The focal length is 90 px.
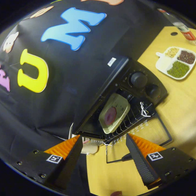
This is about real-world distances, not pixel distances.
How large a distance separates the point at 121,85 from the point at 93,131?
242mm

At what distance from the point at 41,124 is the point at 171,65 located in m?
0.94

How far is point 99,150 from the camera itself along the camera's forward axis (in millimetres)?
403

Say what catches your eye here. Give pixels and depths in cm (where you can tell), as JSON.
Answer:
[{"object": "black electric oven", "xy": [118, 79], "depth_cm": 16.9}, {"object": "cream square plate", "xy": [118, 107], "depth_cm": 28.1}, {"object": "plastic bottle", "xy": [184, 28]}]

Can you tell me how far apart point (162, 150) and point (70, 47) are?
483 millimetres

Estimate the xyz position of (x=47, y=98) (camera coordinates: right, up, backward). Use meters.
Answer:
(-0.334, -0.003, -0.504)

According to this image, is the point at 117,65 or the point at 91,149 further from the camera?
the point at 91,149

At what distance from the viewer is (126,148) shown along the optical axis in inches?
9.77

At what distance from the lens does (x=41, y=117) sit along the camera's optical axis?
586 mm

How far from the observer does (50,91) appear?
472mm

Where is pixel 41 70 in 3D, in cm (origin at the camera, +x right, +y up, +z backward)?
(-31.1, 17.1, -38.6)

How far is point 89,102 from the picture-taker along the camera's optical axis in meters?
0.24

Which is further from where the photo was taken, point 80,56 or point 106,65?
point 80,56

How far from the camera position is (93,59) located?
1.239 ft

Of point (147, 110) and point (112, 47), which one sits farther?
point (112, 47)

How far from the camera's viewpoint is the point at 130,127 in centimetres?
24.0

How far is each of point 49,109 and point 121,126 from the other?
0.52 m

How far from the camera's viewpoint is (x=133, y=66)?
152 mm
